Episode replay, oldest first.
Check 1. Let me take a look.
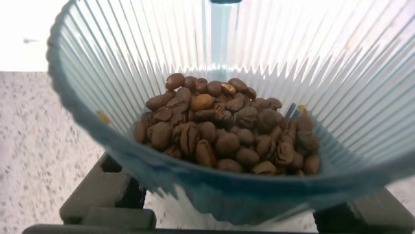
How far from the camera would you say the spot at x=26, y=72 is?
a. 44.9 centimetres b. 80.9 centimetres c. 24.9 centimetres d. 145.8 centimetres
c.

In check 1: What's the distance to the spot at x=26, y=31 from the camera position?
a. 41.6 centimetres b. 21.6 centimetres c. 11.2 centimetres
b.

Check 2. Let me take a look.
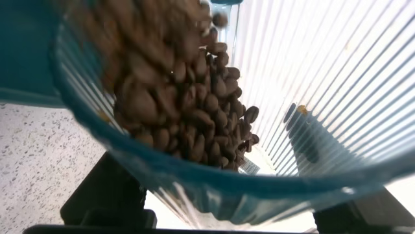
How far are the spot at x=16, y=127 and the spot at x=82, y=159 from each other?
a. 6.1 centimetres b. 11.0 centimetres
b.

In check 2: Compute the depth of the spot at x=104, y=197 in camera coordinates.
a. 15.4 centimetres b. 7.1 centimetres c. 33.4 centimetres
b.

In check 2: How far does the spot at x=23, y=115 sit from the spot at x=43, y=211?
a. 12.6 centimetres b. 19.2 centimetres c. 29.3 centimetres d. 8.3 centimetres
a.

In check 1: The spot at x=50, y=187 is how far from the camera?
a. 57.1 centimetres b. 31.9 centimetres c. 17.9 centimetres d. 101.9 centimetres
c.

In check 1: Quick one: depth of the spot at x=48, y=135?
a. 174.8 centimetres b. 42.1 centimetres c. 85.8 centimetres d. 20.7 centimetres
d.

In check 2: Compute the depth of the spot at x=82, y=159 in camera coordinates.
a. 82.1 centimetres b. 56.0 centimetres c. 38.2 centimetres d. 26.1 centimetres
d.

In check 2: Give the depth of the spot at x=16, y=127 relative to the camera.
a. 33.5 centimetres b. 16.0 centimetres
b.

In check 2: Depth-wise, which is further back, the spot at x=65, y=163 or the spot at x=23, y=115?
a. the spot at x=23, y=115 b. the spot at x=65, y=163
b.

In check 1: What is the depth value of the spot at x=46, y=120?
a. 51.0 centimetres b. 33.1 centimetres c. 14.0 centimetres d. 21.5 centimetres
d.

